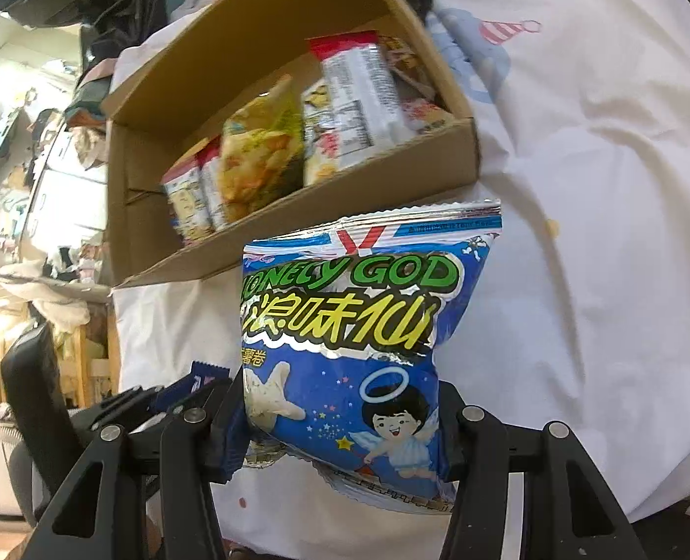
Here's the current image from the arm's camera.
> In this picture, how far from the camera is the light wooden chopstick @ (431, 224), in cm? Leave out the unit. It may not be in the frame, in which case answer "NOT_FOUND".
NOT_FOUND
> How far is pixel (384, 164) from where the picture was taken, in cm? Leave out the unit.
11.1
> How far does the camera sit from pixel (551, 397), in cm? Leave out the unit.
12.0
> Give the pixel coordinates of the glossy blue puffed snack bag. It may not be in the frame, in which case answer "NOT_FOUND".
(346, 346)
